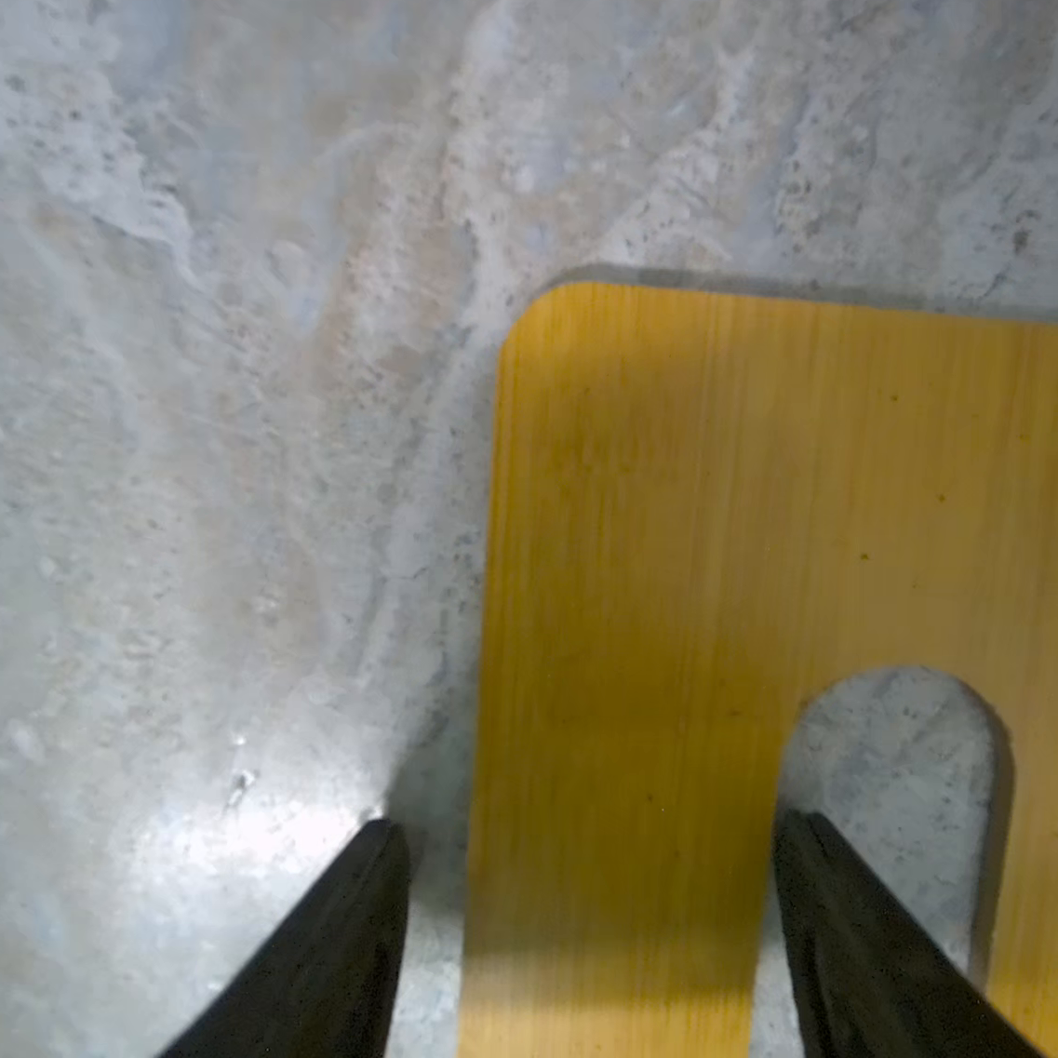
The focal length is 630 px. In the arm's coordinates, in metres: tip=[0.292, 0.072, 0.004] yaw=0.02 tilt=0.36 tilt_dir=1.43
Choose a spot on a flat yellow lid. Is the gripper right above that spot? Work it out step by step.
Flat yellow lid: at (884, 482)
Spot straight below the gripper: (589, 850)
Error right in the picture ~ 0.043 m
Error up in the picture ~ 0.052 m
Picture right, in the arm's axes = (cos(yaw), sin(yaw)) = (cos(0.02), sin(0.02)) = (1.000, 0.020)
Picture up, in the arm's axes = (-sin(yaw), cos(yaw)) = (-0.020, 1.000)
Move = error right * picture right + error up * picture up = 0.043 * (1.000, 0.020) + 0.052 * (-0.020, 1.000) = (0.042, 0.053) m
Target = tip + move = (0.292, 0.072) + (0.042, 0.053) = (0.334, 0.125) m
Length of the move = sqrt(0.042**2 + 0.053**2) = 0.068 m
Lined up (within 0.02 m)? 0.068 >= 0.02, so no
